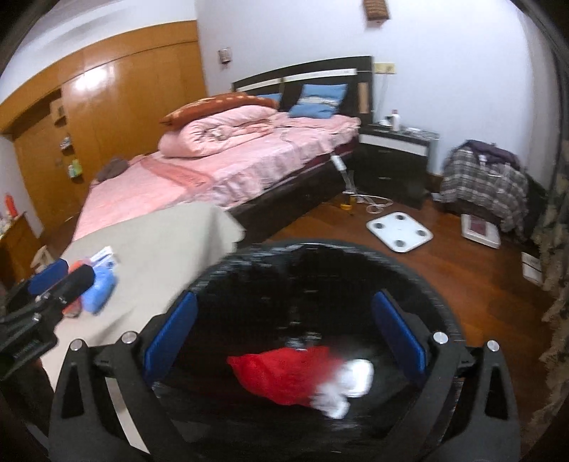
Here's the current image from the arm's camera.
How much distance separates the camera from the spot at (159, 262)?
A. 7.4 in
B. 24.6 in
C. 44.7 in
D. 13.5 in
D
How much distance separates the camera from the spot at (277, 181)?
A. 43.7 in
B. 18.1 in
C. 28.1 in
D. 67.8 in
A
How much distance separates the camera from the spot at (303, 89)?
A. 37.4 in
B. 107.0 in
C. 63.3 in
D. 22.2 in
C
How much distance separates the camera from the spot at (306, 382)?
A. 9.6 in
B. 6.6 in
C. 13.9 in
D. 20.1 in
A
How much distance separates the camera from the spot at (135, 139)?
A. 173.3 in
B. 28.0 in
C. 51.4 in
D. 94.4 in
D
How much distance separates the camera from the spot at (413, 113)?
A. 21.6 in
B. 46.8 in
B
